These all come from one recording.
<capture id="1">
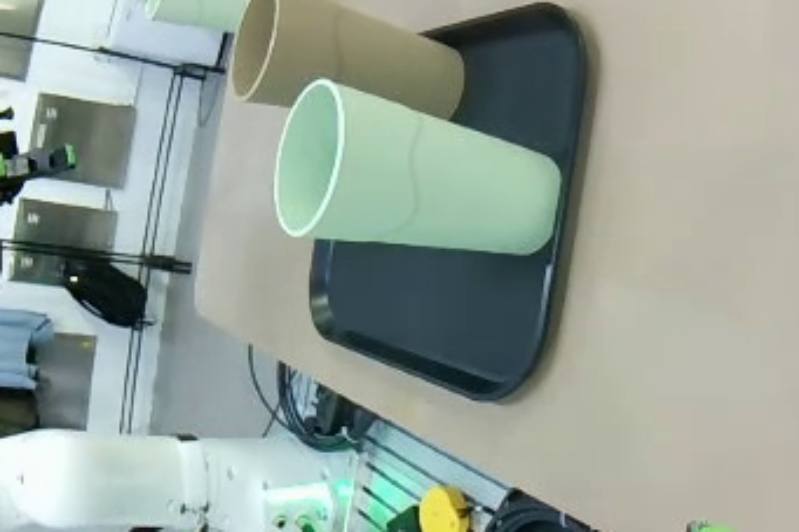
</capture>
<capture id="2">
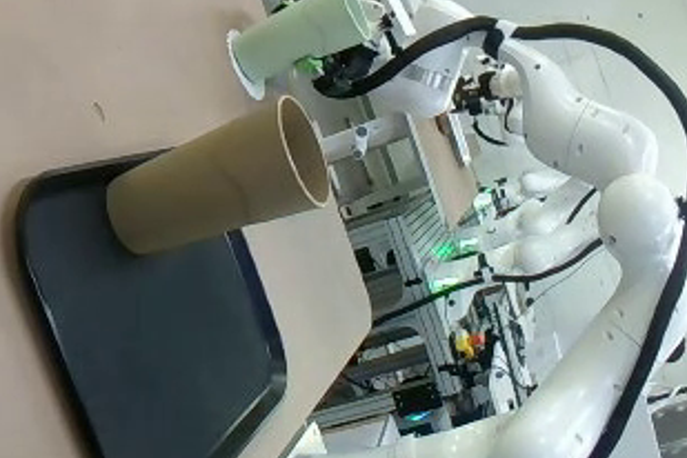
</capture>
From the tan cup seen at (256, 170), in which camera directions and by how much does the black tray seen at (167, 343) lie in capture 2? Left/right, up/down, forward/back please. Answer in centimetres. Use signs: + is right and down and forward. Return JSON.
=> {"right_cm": -7.3, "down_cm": 12.7, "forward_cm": 9.2}
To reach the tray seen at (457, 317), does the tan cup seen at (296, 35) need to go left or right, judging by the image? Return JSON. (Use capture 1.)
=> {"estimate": "right"}
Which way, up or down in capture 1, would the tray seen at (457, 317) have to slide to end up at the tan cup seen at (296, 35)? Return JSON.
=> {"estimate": "up"}
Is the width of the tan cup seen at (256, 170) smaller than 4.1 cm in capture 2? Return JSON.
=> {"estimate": false}
